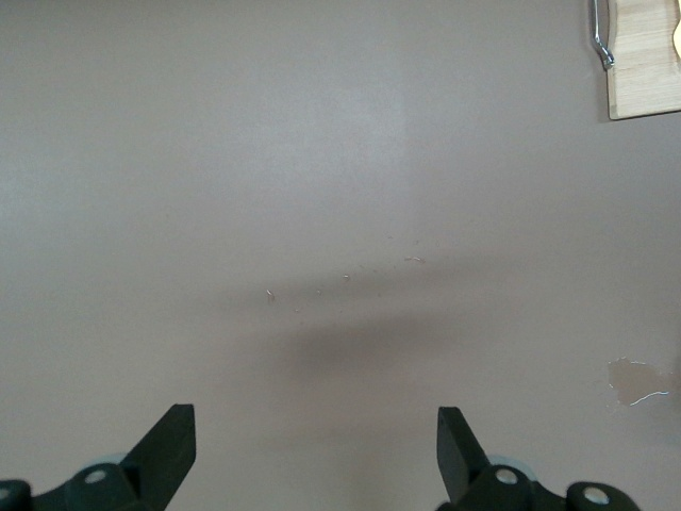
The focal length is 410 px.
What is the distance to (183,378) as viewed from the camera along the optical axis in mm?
567

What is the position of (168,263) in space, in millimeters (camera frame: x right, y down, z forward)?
(-231, 4, 541)

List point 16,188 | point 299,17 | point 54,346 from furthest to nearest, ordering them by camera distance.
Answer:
point 54,346, point 16,188, point 299,17

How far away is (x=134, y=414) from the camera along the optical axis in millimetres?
577

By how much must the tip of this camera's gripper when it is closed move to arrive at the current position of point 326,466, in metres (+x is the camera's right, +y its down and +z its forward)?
(-0.015, 0.232, 0.421)

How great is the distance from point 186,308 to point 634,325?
599 millimetres

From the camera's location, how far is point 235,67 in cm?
50.1

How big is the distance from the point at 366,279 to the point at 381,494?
0.317 m

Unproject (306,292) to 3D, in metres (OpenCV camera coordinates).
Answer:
(-0.049, 0.042, 0.545)

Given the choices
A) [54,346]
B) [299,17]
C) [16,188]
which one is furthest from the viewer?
[54,346]

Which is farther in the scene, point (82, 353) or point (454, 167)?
point (82, 353)

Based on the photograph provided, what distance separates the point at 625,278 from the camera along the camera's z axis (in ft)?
1.756

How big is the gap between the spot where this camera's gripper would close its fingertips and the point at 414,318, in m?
0.398

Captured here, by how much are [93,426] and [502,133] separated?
0.683 meters

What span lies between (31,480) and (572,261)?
0.818 metres

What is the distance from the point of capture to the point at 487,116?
506mm

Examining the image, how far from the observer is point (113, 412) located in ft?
1.893

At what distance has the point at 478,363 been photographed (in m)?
0.557

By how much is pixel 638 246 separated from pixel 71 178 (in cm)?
73.6

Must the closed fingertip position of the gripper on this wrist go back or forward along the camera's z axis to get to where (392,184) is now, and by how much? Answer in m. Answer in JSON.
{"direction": "forward", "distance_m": 0.357}

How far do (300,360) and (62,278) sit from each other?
13.27 inches

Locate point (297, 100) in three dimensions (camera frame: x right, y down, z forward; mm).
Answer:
(-57, -196, 506)

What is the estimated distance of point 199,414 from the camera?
0.575 m

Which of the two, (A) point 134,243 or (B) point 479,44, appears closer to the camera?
(B) point 479,44

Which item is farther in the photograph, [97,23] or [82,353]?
[82,353]

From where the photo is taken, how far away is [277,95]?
0.506 metres

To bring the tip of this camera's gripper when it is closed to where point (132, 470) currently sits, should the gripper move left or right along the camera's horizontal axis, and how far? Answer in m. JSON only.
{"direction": "left", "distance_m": 0.049}
